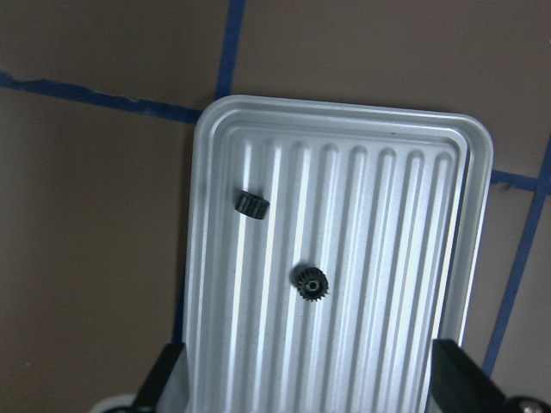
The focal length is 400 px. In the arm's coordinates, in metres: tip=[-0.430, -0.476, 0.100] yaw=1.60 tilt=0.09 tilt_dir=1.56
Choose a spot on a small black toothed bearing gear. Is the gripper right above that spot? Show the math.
Small black toothed bearing gear: at (312, 284)
Spot straight below the gripper: (281, 275)
Error right in the picture ≈ 0.022 m
Error up in the picture ≈ -0.008 m
Picture right, in the arm's axes = (cos(yaw), sin(yaw)) = (cos(1.60), sin(1.60)) = (-0.029, 1.000)
Picture up, in the arm's axes = (-sin(yaw), cos(yaw)) = (-1.000, -0.029)
Move = error right × picture right + error up × picture up = 0.022 × (-0.029, 1.000) + (-0.008) × (-1.000, -0.029) = (0.007, 0.022) m
New position = tip + move = (-0.430, -0.476) + (0.007, 0.022) = (-0.423, -0.454) m
Length of the move = √(0.007² + 0.022²) = 0.023 m
Lined up (within 0.02 m)? 0.023 ≥ 0.02, so no
